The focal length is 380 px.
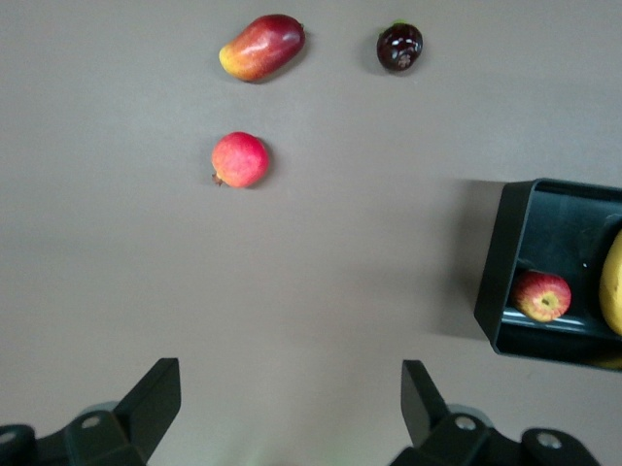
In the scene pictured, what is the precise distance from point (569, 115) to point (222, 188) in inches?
20.68

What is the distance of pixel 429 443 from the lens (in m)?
0.09

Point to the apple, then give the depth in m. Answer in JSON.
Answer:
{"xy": [543, 296], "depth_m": 0.527}

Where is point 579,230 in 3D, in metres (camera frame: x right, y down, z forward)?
(0.406, -0.010, 0.571)

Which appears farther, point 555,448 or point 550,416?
point 550,416

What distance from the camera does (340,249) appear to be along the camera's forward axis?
59.7 cm

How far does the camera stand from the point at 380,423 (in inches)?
25.62

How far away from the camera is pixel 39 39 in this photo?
56.2 centimetres

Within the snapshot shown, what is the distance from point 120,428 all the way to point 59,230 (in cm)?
63.5

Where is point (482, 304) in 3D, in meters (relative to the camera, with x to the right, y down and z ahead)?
(0.257, 0.103, 0.572)

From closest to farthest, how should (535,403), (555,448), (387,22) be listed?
(555,448), (387,22), (535,403)

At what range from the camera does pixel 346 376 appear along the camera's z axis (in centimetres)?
63.7

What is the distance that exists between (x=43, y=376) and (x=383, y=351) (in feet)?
1.99

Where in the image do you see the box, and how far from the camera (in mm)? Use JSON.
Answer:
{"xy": [501, 261], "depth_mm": 525}

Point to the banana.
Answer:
(613, 286)

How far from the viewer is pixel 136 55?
0.56m

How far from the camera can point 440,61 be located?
0.54 meters

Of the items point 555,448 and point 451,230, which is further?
point 451,230

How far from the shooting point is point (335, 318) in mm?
619

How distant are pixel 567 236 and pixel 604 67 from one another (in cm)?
24.3
